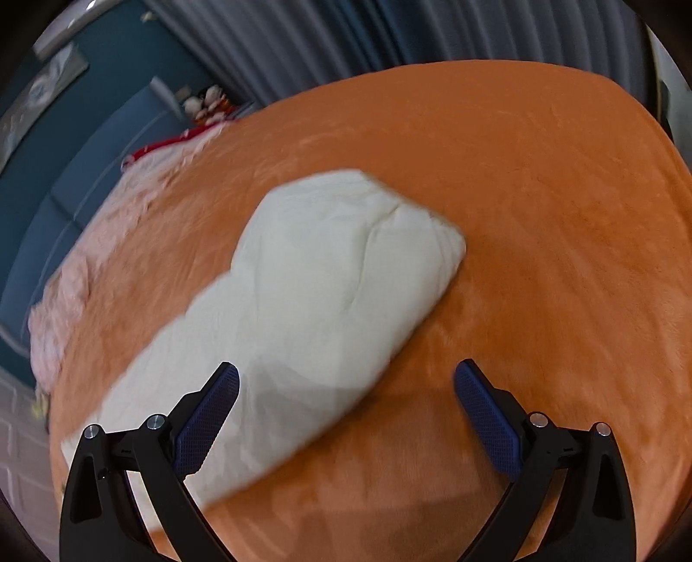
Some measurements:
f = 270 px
In this picture, how far from the camera is the point at (208, 158)? In centimetres, please.

65.8

Please estimate how far the point at (457, 100) lies from the point at (146, 313). In centimetres, please.

45.7

What's the depth to the point at (213, 291)? In centimetres, please.

16.2

How far is it from the point at (195, 266) over to the point at (565, 363)? In centimetres, please.

32.3

How far is the point at (471, 455) from me, looking through this camera? In centimetres, please.

7.8

Let me know how far beyond the point at (565, 363) the point at (457, 100) sits along the viewing direction. In centimetres, please.

14.5

Estimate how far from the lens the point at (146, 313) is. In centimetres, please.

28.0

Let me check the distance from the point at (208, 158) to the point at (471, 455). In centimetres, please.

87.5

